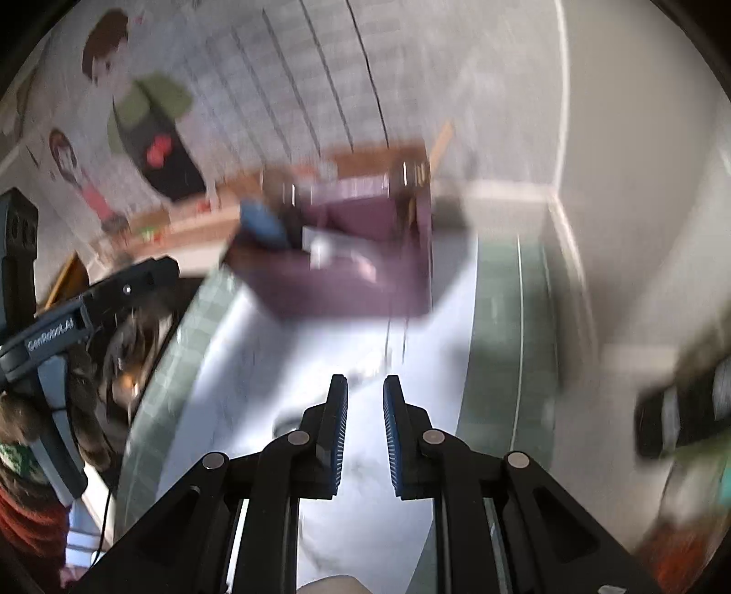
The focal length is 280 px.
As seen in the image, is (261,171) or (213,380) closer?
(213,380)

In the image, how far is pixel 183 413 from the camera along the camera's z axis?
0.281 m

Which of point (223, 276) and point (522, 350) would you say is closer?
point (522, 350)

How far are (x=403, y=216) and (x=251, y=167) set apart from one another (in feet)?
0.774

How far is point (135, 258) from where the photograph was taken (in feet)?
1.991

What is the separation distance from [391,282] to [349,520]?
20.3 centimetres

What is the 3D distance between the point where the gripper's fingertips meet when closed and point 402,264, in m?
0.105

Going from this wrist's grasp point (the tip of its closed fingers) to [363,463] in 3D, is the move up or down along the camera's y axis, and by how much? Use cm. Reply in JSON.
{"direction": "down", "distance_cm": 9.2}

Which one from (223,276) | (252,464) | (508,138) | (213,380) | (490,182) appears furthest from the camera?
(223,276)

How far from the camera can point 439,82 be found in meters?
0.192

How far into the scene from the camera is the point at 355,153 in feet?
0.941

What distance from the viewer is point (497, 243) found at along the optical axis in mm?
293

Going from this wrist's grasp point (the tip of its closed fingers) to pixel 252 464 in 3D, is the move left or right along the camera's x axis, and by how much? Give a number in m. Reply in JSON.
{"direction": "left", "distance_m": 0.033}

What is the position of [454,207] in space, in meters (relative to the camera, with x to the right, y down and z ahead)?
(0.105, -0.120, 0.302)

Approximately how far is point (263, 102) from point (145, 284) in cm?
24.6

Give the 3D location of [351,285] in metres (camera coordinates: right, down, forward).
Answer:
(-0.011, -0.021, 0.237)

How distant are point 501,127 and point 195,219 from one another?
1.657 ft

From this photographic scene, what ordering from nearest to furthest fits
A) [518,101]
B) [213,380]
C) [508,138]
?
1. [518,101]
2. [508,138]
3. [213,380]

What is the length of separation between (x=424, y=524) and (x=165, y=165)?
1.904 ft

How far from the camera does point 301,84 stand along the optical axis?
0.715 feet

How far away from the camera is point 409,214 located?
0.768 ft

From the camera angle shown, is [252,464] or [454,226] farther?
[454,226]

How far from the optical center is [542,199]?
0.254 meters

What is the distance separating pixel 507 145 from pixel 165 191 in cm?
54.0

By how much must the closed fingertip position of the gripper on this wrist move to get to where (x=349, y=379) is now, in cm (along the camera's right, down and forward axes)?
(-1.5, 2.8, 13.0)

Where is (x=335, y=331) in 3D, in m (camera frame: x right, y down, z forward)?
(-0.031, 0.022, 0.293)

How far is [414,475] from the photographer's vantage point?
0.064 meters
